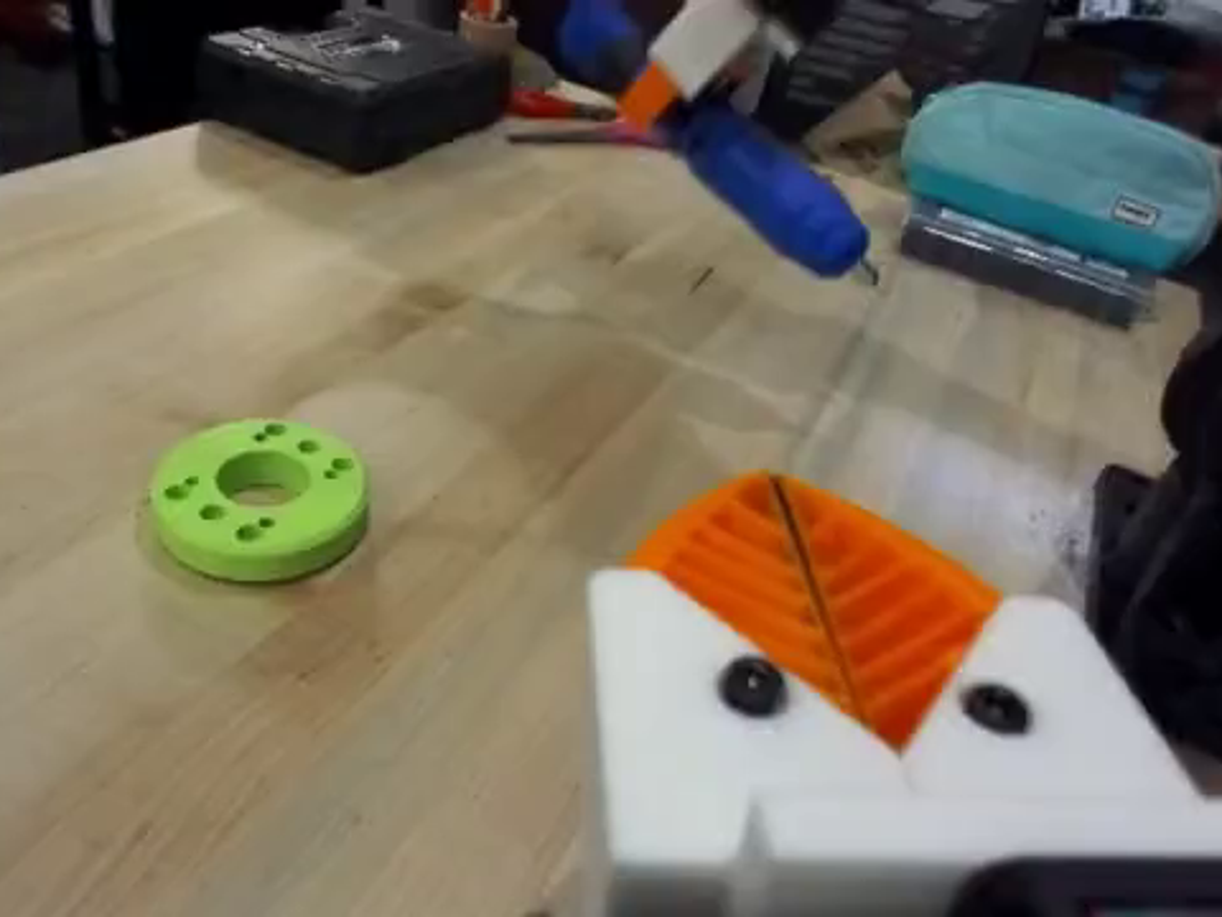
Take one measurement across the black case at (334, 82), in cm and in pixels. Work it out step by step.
Actual size ≈ 23.8 cm
Opposite edges: (204, 45), (485, 126)
Size in the image = √((485 − 204)² + (126 − 45)²) = 292 px
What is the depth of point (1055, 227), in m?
0.75
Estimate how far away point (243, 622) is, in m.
0.36
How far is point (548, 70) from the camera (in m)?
0.97
